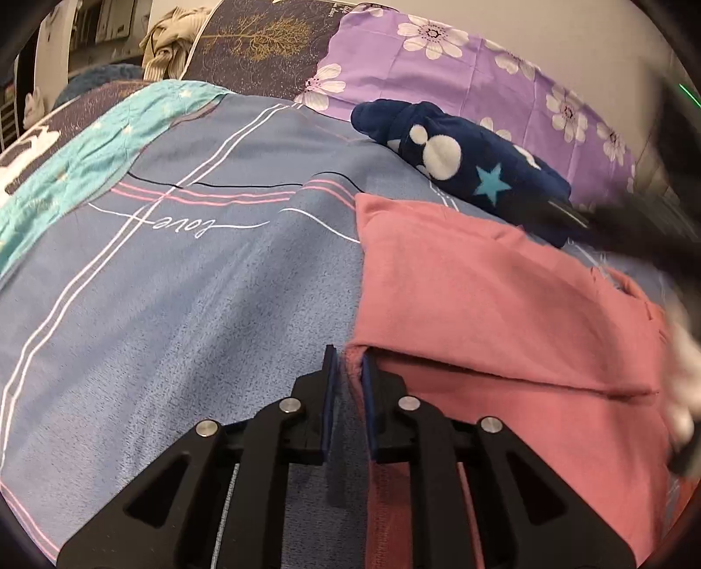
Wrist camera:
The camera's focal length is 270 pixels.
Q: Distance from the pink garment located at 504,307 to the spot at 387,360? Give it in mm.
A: 93 mm.
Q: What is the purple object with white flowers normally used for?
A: Resting your head on
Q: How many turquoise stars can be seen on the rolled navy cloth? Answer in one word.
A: One
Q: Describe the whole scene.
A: A pink garment lies folded over on a blue-grey bed cover with white, pink and dark lines. Behind it are a rolled navy cloth and a purple flowered pillow, and a turquoise cloth lies to the left. Black gripper jaws reach in from the bottom, and another dark, blurry shape is at the right.
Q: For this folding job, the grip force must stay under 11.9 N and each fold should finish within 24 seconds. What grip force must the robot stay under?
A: The grip force must stay under 11.9 N.
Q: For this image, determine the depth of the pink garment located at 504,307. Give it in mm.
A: 154 mm.
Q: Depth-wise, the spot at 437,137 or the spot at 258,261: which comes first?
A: The spot at 258,261.
